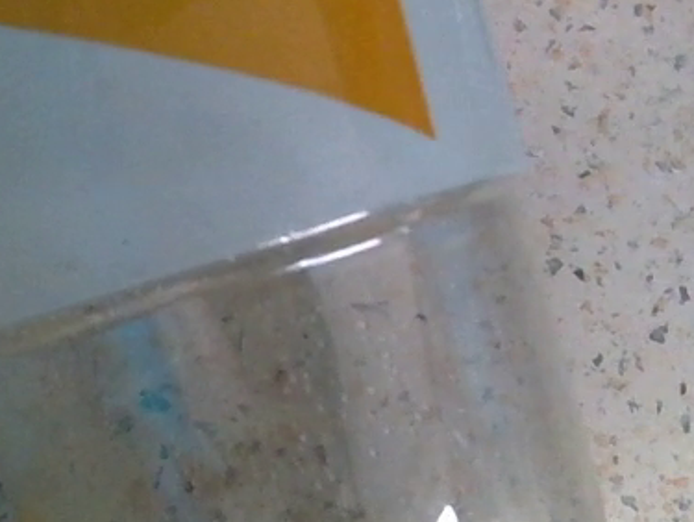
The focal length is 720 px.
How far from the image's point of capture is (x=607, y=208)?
0.143 metres

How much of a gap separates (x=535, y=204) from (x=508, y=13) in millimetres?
36

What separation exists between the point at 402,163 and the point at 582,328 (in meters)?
0.088

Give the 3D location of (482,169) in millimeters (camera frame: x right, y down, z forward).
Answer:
(12, -8, 65)

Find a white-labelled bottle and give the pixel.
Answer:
(217, 226)

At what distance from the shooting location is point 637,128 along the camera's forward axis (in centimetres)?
14.7

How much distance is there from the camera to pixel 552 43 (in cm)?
14.2

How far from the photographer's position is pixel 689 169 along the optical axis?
0.150 meters

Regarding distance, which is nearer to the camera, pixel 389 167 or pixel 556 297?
pixel 389 167

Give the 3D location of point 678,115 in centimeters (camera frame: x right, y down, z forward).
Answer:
(6.5, -2.8, 15.1)

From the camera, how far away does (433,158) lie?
0.063m

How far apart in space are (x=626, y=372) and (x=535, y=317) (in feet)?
0.074

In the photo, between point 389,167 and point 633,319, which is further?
point 633,319

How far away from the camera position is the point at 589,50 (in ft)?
0.476

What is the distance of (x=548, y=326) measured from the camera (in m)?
0.136

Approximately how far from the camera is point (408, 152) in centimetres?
6.2
